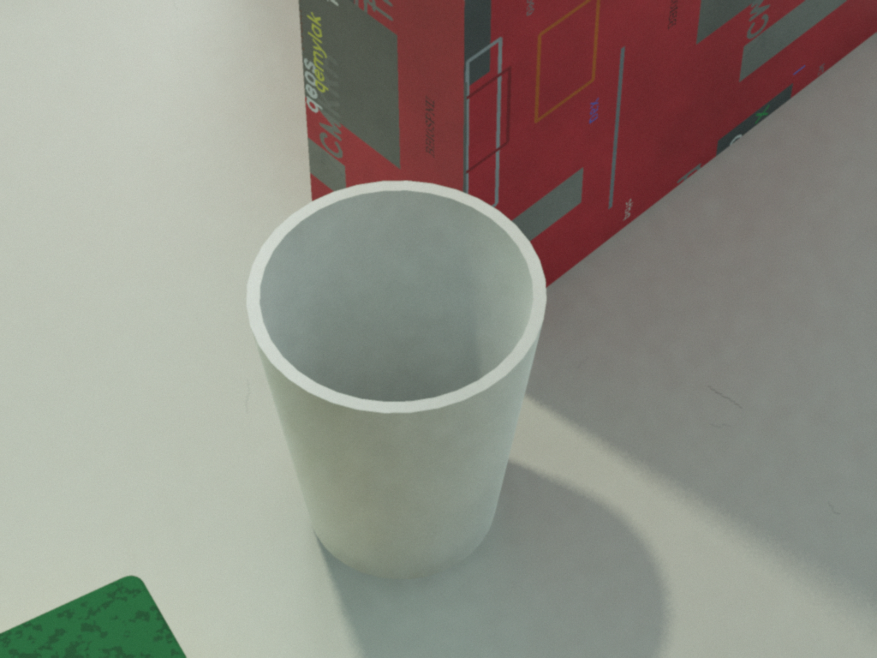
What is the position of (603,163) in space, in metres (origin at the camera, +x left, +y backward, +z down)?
(-0.044, -0.645, -0.044)

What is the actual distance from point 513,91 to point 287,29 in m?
0.157

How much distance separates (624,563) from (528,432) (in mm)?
47

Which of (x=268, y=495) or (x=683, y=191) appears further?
(x=683, y=191)

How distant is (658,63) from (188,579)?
0.181 metres

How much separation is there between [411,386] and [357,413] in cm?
8.6

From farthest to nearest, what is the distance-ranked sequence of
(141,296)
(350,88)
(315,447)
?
1. (141,296)
2. (350,88)
3. (315,447)

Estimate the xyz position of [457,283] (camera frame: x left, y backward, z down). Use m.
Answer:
(-0.005, -0.591, -0.011)

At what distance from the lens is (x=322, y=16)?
23.68 inches

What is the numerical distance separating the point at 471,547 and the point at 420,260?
2.94 inches

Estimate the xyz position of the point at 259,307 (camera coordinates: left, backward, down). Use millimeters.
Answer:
(41, -553, -5)

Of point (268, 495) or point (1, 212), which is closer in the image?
point (268, 495)

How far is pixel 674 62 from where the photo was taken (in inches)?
25.24

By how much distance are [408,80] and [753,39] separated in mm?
125

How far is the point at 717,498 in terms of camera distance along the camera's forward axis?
621mm

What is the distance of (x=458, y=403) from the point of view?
536 mm

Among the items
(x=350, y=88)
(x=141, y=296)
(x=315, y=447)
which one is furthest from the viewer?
(x=141, y=296)

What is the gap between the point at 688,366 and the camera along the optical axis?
64.8 centimetres

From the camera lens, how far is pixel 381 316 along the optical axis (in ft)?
1.979

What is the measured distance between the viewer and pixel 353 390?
0.617 m

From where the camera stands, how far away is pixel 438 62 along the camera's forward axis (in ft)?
1.877

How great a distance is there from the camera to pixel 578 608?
0.600m

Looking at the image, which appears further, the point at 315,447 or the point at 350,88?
the point at 350,88
